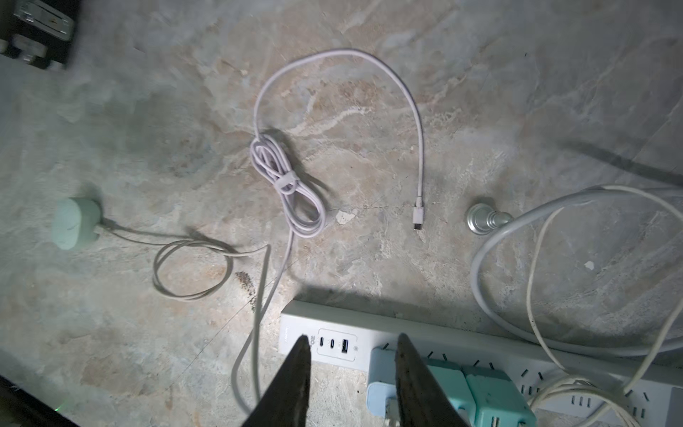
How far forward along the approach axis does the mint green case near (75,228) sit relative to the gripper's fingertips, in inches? 7.2 in
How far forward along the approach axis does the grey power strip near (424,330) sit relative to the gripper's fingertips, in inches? 4.1 in
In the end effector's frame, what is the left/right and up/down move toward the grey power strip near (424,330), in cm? 7.6 cm right / 12.1 cm down
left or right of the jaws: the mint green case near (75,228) left
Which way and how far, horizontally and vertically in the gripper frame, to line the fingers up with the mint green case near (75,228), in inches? 13.0 in left / 2.3 in down
